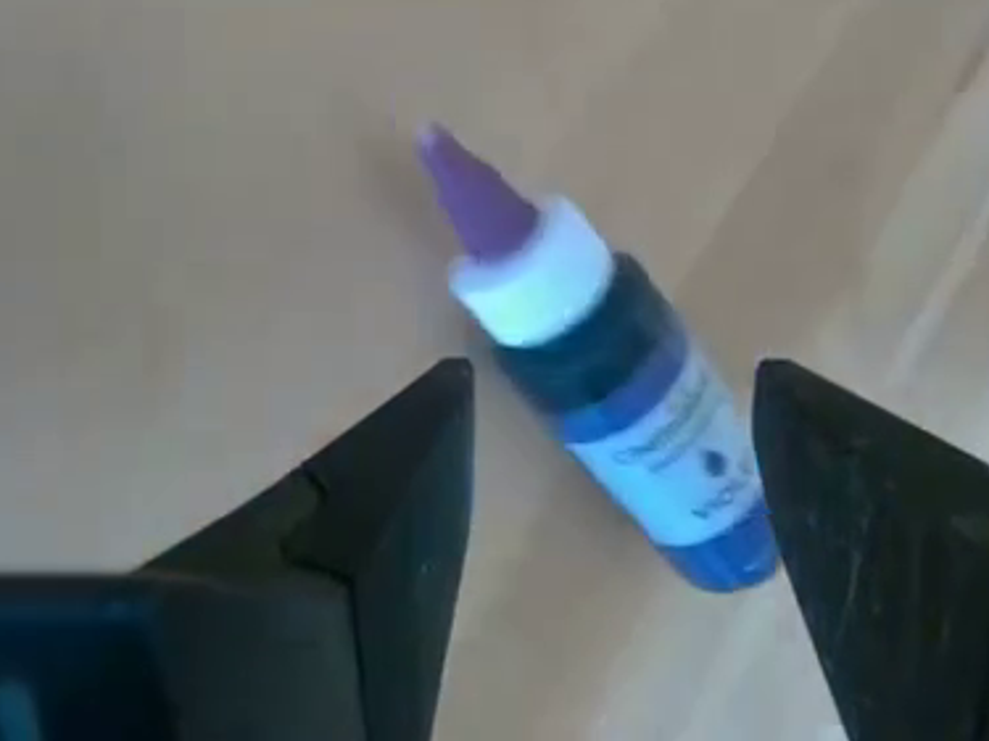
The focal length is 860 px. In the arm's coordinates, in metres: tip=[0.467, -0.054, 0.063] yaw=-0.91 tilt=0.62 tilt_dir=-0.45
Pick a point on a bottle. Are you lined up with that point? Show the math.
Bottle: pixel (602, 359)
Where the gripper would land if lowered straight down: (383, 335)
Offset right in the picture ≈ 0.029 m
Offset up in the picture ≈ -0.004 m
Picture right, in the arm's axes = (cos(yaw), sin(yaw)) = (cos(-0.91), sin(-0.91)) = (0.614, -0.790)
Picture up, in the arm's axes = (-sin(yaw), cos(yaw)) = (0.790, 0.614)
Move = offset right · picture right + offset up · picture up = 0.029 · (0.614, -0.790) + (-0.004) · (0.790, 0.614) = (0.015, -0.025) m
Goal = tip + move = (0.467, -0.054) + (0.015, -0.025) = (0.482, -0.079) m
Length of the move = √(0.015² + (-0.025)²) = 0.029 m
Lined up (within 0.02 m)? 0.029 ≥ 0.02, so no
